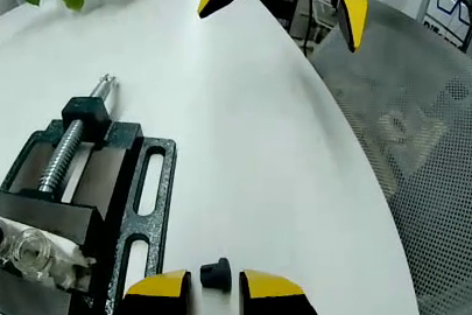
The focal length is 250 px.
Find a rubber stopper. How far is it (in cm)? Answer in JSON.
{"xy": [216, 273], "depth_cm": 12.1}
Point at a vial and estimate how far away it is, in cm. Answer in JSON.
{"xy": [39, 249], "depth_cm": 8.0}
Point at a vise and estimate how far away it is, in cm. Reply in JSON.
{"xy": [62, 233], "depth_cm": 9.1}
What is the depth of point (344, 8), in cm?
13.4
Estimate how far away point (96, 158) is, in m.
0.14
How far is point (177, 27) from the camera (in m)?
0.41
